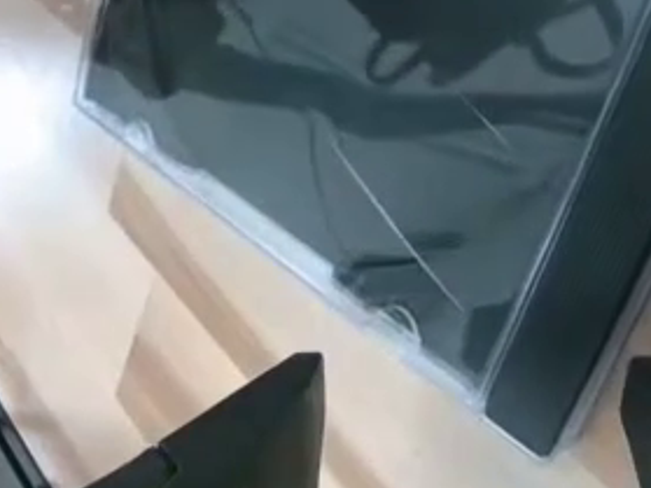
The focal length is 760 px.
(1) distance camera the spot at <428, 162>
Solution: Approximately 12.6 cm.
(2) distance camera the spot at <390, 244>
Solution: Approximately 13.4 cm.
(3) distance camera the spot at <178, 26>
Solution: Approximately 17.1 cm.
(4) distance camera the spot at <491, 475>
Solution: Approximately 12.7 cm.
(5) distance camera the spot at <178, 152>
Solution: Approximately 17.9 cm.
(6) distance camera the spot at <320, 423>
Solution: Approximately 10.1 cm.
